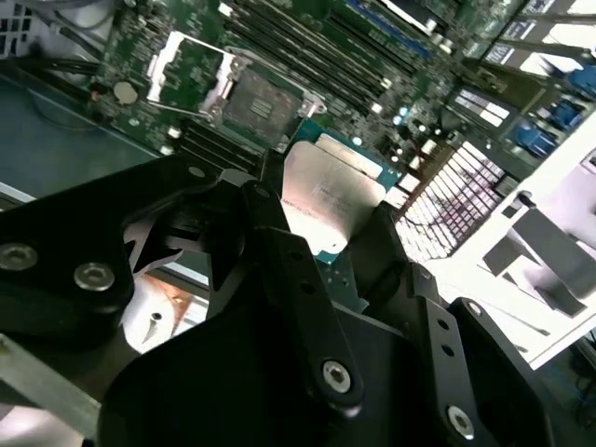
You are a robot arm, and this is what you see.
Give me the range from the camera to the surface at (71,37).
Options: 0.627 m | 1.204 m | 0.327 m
0.327 m
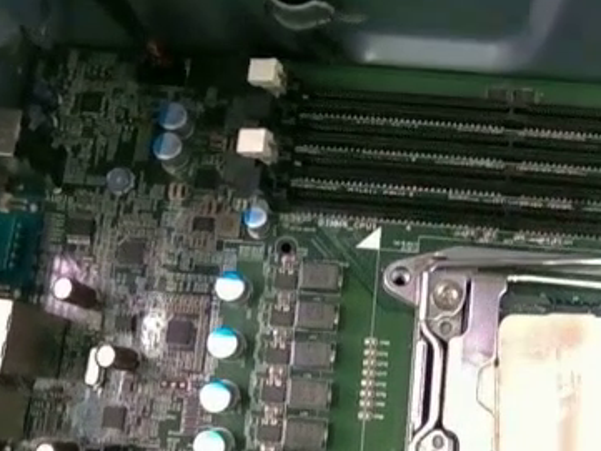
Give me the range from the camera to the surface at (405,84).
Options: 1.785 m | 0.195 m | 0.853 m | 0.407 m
0.195 m
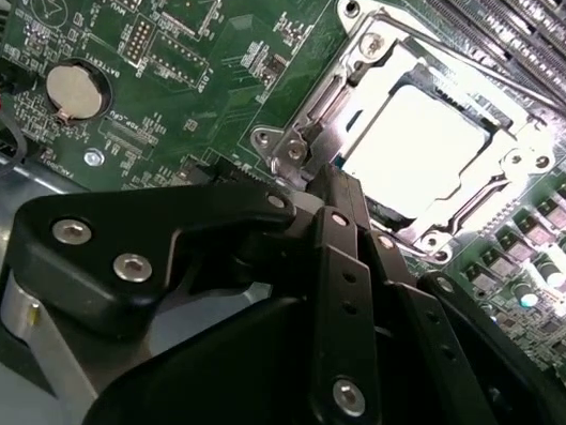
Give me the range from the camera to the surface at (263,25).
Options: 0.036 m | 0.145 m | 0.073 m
0.145 m
